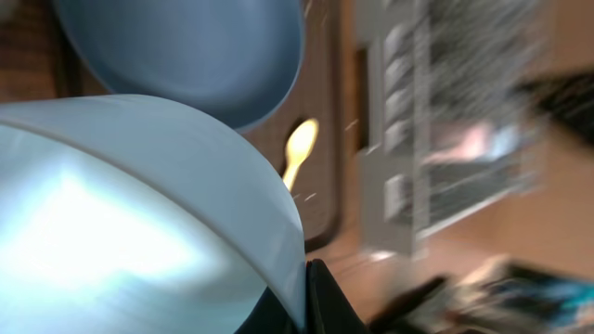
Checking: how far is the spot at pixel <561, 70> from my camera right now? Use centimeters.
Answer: The camera is 71.0 centimetres from the spot at pixel <561, 70>.
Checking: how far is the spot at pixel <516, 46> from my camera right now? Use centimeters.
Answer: The camera is 66.9 centimetres from the spot at pixel <516, 46>.
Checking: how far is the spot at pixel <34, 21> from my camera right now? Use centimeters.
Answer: The camera is 21.8 centimetres from the spot at pixel <34, 21>.
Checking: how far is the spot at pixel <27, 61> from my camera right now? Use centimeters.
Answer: The camera is 21.7 centimetres from the spot at pixel <27, 61>.
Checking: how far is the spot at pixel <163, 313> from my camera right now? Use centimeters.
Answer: The camera is 12.8 centimetres from the spot at pixel <163, 313>.
